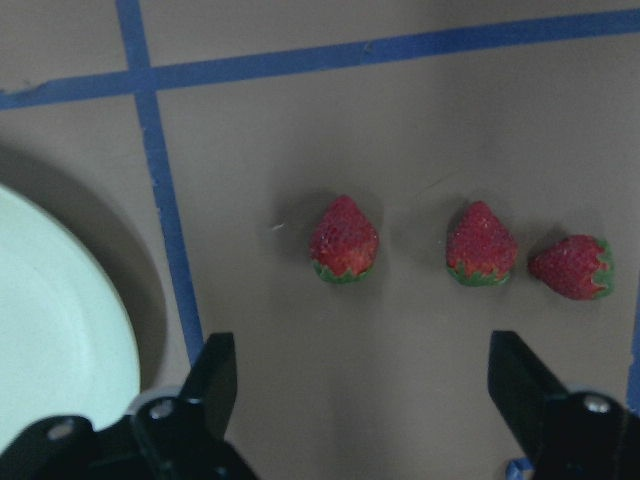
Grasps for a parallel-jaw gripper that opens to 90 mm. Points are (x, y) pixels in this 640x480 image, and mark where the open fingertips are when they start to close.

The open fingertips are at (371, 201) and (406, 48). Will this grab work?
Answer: No

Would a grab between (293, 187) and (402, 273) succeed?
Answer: Yes

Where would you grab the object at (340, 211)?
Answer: [[286, 253], [397, 225]]

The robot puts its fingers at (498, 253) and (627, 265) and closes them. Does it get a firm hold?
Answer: No

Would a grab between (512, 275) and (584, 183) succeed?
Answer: No

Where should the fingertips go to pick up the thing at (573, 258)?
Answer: [[529, 301], [599, 211]]

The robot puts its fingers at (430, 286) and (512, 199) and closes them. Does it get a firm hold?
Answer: Yes

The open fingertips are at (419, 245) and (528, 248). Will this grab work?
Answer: Yes

